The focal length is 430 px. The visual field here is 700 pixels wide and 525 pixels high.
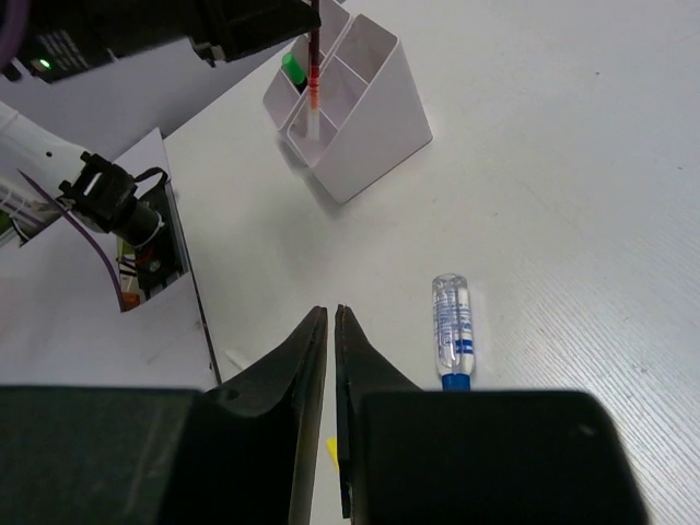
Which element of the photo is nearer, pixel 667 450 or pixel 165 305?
pixel 667 450

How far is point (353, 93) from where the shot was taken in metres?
0.525

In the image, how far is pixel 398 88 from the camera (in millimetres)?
448

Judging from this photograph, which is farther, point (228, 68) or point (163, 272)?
point (228, 68)

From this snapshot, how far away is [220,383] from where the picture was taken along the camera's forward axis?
0.472m

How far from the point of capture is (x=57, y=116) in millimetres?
767

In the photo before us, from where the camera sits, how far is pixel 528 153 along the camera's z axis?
0.449 m

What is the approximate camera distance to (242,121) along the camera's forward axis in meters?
0.729

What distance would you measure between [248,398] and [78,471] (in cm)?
4.3

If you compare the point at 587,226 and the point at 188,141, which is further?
the point at 188,141

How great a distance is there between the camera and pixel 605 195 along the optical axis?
390mm

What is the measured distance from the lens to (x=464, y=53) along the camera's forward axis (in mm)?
573

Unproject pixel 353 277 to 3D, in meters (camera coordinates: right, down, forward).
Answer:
(0.004, 0.009, 0.467)

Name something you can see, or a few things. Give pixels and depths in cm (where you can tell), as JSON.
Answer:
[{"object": "white containers", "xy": [366, 125], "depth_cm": 46.2}, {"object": "clear-blue tube", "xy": [451, 331]}, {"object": "pen", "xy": [314, 60]}, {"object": "green-tipped highlighter", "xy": [292, 68], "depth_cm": 54.4}]

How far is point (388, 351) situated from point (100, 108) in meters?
0.733

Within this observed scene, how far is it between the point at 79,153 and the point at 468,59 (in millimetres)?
517

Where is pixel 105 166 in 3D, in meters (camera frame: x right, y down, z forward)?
(-0.320, -0.133, 0.554)

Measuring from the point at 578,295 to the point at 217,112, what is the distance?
68.6 cm
